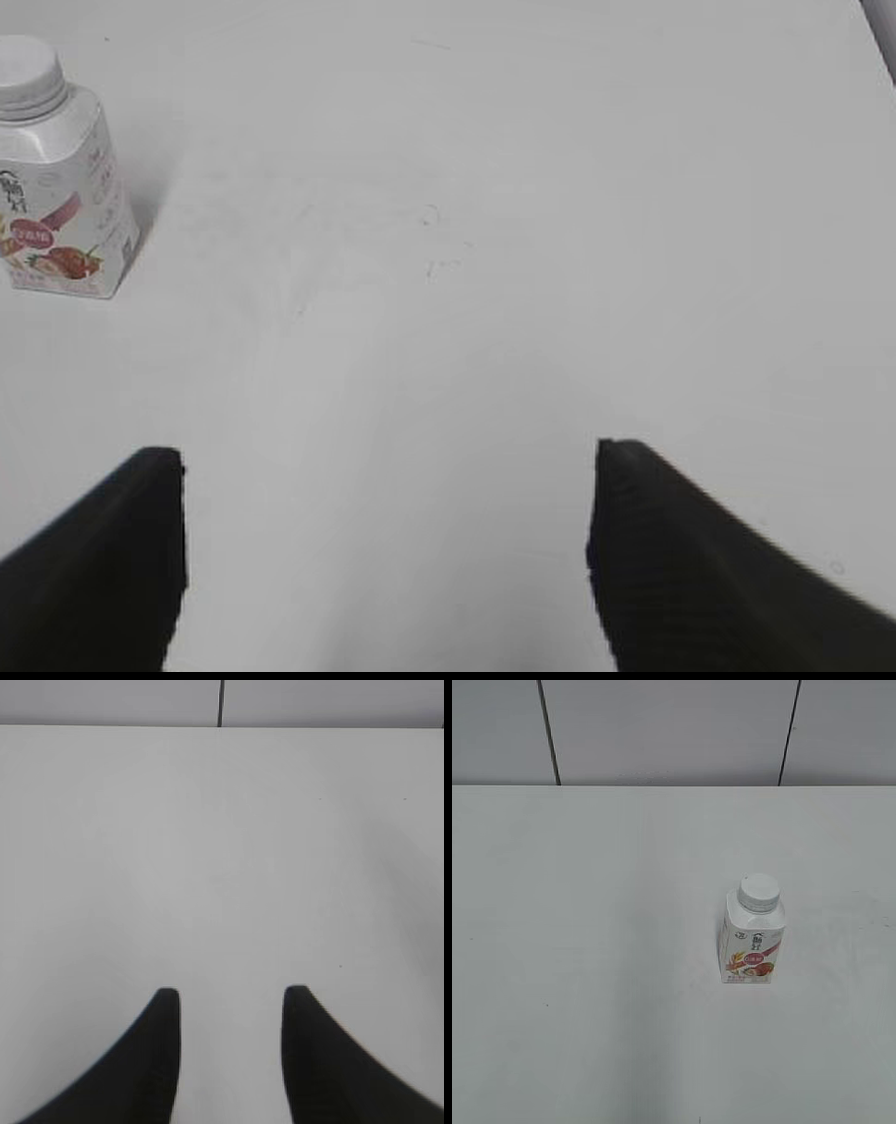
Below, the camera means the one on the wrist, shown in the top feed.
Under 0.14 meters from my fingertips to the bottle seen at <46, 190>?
nope
